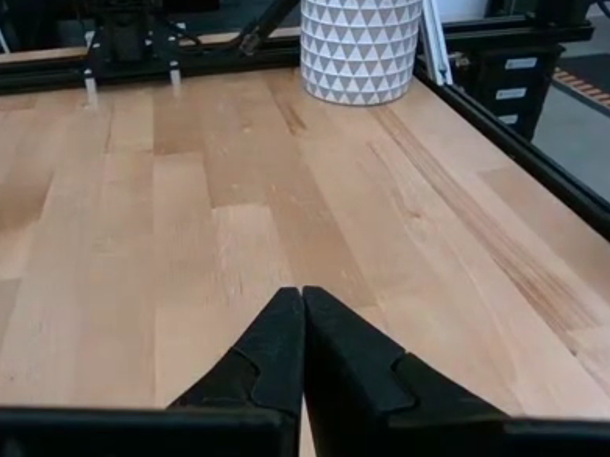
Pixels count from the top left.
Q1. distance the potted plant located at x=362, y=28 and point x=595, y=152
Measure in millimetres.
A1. Approximately 1909 mm

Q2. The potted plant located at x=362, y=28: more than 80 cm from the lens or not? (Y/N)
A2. N

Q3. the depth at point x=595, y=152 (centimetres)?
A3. Approximately 212.9 cm

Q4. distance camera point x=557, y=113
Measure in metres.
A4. Approximately 2.432 m

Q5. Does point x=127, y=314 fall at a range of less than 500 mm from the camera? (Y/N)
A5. Y

